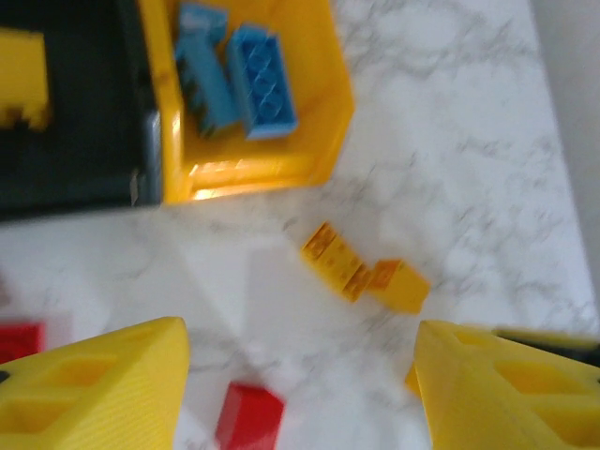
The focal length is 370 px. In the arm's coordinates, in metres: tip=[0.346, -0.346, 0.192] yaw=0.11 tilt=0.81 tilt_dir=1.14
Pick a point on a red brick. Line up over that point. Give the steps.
Red brick: pixel (248, 417)
Where the gripper would land: (179, 301)
Offset right in the picture ~ 0.040 m
Offset up in the picture ~ -0.071 m
Picture right, in the arm's axes = (cos(yaw), sin(yaw)) = (cos(0.11), sin(0.11)) = (0.994, 0.110)
Picture up, in the arm's axes = (-sin(yaw), cos(yaw)) = (-0.110, 0.994)
Move = offset right * picture right + offset up * picture up = 0.040 * (0.994, 0.110) + (-0.071) * (-0.110, 0.994) = (0.048, -0.066) m
New position = tip + move = (0.346, -0.346) + (0.048, -0.066) = (0.394, -0.412) m
Length of the move = sqrt(0.048**2 + (-0.066)**2) = 0.082 m
Lined up before moving (within 0.02 m)? 0.082 >= 0.02, so no
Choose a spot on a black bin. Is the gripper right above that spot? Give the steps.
Black bin: pixel (84, 141)
Where the gripper would land: (179, 301)
Offset right in the picture ~ -0.065 m
Offset up in the picture ~ 0.101 m
Picture right, in the arm's axes = (cos(yaw), sin(yaw)) = (cos(0.11), sin(0.11)) = (0.994, 0.110)
Picture up, in the arm's axes = (-sin(yaw), cos(yaw)) = (-0.110, 0.994)
Move = offset right * picture right + offset up * picture up = -0.065 * (0.994, 0.110) + 0.101 * (-0.110, 0.994) = (-0.076, 0.093) m
New position = tip + move = (0.346, -0.346) + (-0.076, 0.093) = (0.270, -0.253) m
Length of the move = sqrt((-0.076)**2 + 0.093**2) = 0.120 m
Lined up (within 0.02 m)? 0.120 >= 0.02, so no
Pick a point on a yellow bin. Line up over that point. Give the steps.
Yellow bin: pixel (319, 141)
Where the gripper would land: (179, 301)
Offset right in the picture ~ 0.082 m
Offset up in the picture ~ 0.114 m
Picture right, in the arm's axes = (cos(yaw), sin(yaw)) = (cos(0.11), sin(0.11)) = (0.994, 0.110)
Picture up, in the arm's axes = (-sin(yaw), cos(yaw)) = (-0.110, 0.994)
Move = offset right * picture right + offset up * picture up = 0.082 * (0.994, 0.110) + 0.114 * (-0.110, 0.994) = (0.069, 0.122) m
New position = tip + move = (0.346, -0.346) + (0.069, 0.122) = (0.415, -0.224) m
Length of the move = sqrt(0.069**2 + 0.122**2) = 0.140 m
Lined up before moving (within 0.02 m)? 0.140 >= 0.02, so no
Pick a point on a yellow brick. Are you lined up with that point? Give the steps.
Yellow brick: pixel (23, 89)
Where the gripper would land: (179, 301)
Offset right in the picture ~ -0.093 m
Offset up in the picture ~ 0.114 m
Picture right, in the arm's axes = (cos(yaw), sin(yaw)) = (cos(0.11), sin(0.11)) = (0.994, 0.110)
Picture up, in the arm's axes = (-sin(yaw), cos(yaw)) = (-0.110, 0.994)
Move = offset right * picture right + offset up * picture up = -0.093 * (0.994, 0.110) + 0.114 * (-0.110, 0.994) = (-0.105, 0.103) m
New position = tip + move = (0.346, -0.346) + (-0.105, 0.103) = (0.241, -0.243) m
Length of the move = sqrt((-0.105)**2 + 0.103**2) = 0.147 m
Lined up (within 0.02 m)? 0.147 >= 0.02, so no
